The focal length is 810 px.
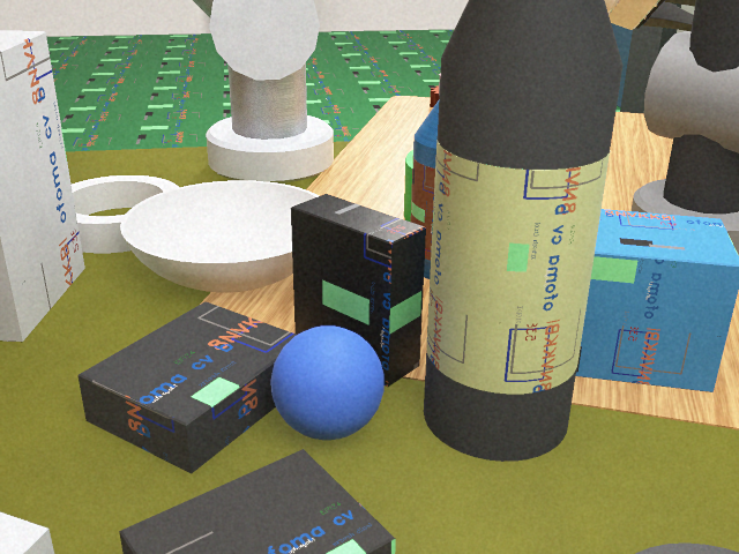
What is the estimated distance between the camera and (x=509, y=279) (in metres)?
0.35

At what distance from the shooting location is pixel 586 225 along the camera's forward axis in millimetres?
349

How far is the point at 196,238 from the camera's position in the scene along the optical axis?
1.981 ft

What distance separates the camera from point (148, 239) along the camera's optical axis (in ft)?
1.88

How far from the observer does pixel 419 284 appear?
17.38 inches

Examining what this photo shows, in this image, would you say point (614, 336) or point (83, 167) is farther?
point (83, 167)

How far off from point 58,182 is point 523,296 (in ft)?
1.09

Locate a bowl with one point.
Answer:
(216, 233)

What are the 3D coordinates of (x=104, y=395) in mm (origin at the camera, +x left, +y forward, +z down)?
(131, 399, 58)

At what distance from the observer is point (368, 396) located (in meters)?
0.39

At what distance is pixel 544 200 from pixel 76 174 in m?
0.55

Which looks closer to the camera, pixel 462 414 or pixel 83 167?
pixel 462 414

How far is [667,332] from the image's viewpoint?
0.44 metres

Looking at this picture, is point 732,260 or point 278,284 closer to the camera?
point 732,260

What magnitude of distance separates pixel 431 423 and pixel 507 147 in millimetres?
157

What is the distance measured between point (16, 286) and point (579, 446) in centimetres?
33.3

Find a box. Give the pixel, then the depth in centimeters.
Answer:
(360, 277), 43.3 centimeters

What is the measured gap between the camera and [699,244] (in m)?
0.44

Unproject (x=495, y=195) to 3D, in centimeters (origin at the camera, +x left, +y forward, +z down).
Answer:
(-5.3, 33.6, -3.4)

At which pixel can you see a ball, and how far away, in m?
(327, 382), 0.378 m
